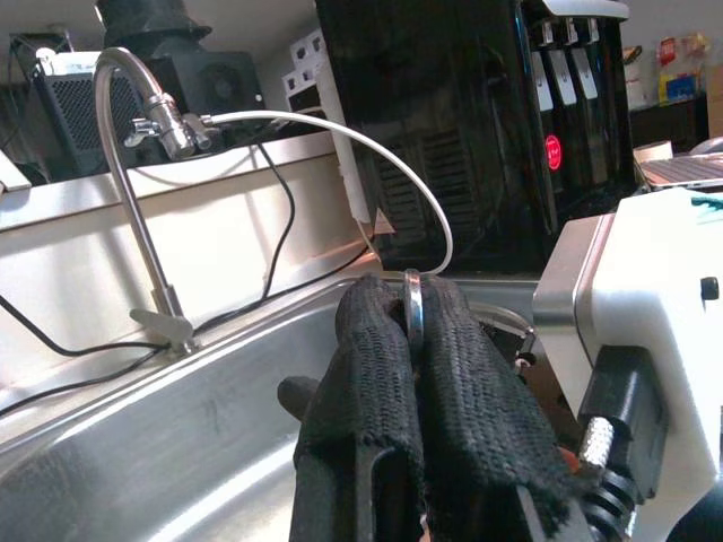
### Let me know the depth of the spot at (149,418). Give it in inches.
Estimated at 19.9 in.

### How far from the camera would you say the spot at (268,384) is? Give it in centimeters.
60.3 cm, roughly.

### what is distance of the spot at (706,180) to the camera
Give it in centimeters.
I'd estimate 70.2 cm.

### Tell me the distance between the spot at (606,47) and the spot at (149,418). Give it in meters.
I'd say 0.748 m.

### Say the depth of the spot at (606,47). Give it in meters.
That's 0.619 m.

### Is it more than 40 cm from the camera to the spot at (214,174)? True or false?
true

